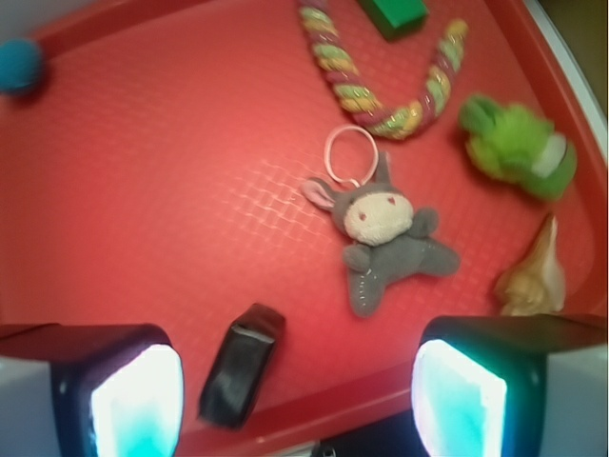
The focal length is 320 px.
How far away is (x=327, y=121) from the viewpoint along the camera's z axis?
0.198m

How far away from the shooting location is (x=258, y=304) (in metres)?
0.180

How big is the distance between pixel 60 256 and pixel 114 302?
0.155ft

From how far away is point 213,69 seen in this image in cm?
20.5

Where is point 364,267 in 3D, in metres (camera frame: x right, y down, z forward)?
(0.038, 0.017, 0.158)

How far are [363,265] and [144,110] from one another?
0.558 ft

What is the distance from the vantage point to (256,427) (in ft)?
0.550

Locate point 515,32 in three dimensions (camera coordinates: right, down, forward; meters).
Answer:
(0.160, -0.142, 0.201)

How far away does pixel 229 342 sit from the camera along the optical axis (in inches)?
5.60

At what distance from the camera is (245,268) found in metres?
0.186

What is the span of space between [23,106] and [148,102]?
0.317ft

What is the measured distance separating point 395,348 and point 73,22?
0.304m

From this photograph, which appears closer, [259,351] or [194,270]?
[259,351]

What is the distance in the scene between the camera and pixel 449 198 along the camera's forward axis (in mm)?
191

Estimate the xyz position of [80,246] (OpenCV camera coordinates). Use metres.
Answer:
(-0.130, 0.008, 0.190)

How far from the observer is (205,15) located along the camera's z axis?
0.211 meters

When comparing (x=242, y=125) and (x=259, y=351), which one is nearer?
(x=259, y=351)

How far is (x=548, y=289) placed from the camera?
0.157 meters

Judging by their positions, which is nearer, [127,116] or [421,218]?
[421,218]

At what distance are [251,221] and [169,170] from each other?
0.062 meters

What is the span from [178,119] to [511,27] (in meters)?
0.241
